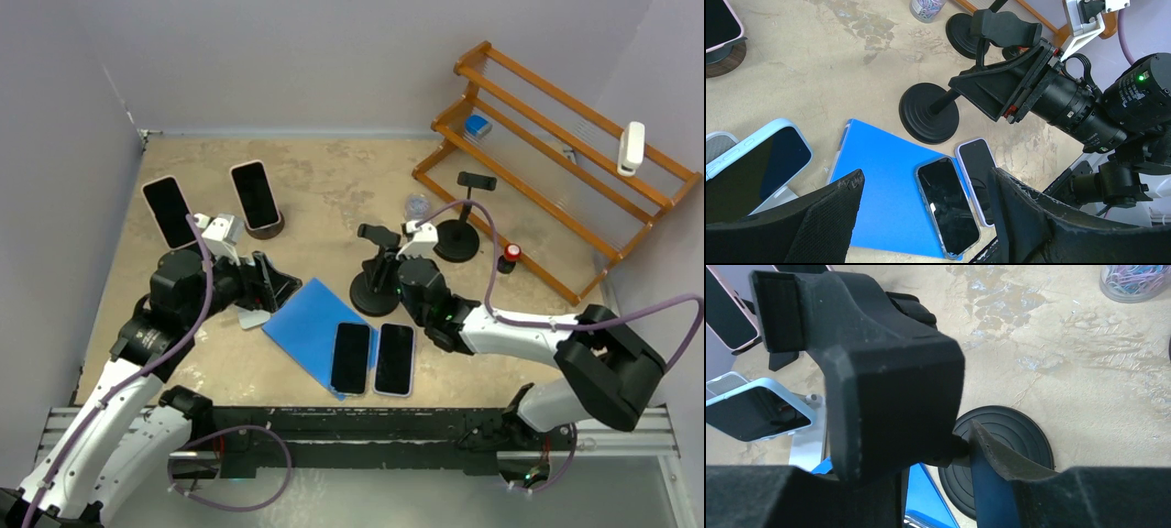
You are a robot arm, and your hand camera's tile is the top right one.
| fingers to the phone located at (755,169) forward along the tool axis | 3.1 centimeters |
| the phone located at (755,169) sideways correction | left: 15.3 centimeters |
